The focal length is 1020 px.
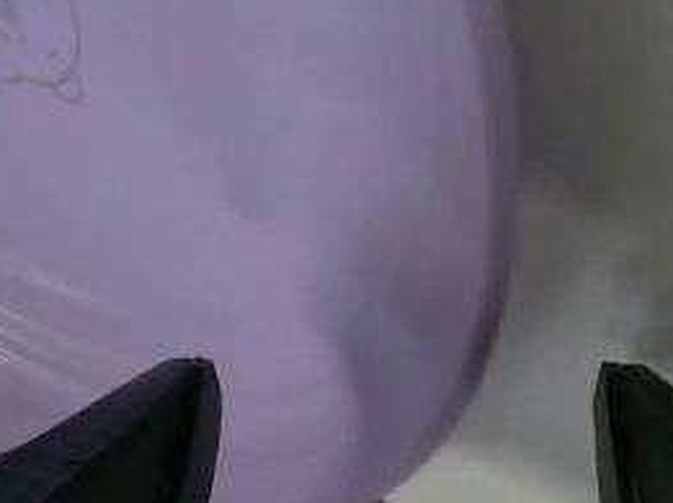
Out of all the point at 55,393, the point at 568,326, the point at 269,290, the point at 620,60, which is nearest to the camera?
the point at 620,60

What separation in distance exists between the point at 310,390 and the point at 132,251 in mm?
41

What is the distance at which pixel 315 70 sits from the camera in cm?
14.1

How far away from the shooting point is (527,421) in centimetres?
17.0

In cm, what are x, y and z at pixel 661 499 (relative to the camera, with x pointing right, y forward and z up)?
(3.7, 11.1, -2.8)

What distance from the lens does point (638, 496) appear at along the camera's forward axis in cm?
12.5

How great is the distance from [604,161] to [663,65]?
0.055ft

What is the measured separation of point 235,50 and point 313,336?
0.051 meters

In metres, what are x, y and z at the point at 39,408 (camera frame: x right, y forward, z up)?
(-0.062, 0.219, -0.033)

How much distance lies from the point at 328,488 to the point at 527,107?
7.8 centimetres

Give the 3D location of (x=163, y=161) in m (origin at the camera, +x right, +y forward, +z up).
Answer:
(-0.028, 0.167, 0.015)

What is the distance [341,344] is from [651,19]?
76 millimetres

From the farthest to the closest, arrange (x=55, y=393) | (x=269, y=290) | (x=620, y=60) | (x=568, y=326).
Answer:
(x=55, y=393) > (x=269, y=290) > (x=568, y=326) > (x=620, y=60)

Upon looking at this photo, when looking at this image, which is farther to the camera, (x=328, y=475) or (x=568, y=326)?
(x=328, y=475)

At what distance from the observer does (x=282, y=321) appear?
175 mm

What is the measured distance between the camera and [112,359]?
0.684ft

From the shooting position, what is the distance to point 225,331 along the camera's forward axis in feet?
0.606

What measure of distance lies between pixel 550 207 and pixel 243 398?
74 mm

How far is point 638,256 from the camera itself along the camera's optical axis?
0.451ft

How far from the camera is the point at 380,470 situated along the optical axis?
6.49 inches

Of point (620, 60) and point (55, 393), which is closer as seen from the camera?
point (620, 60)

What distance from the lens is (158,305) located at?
191mm
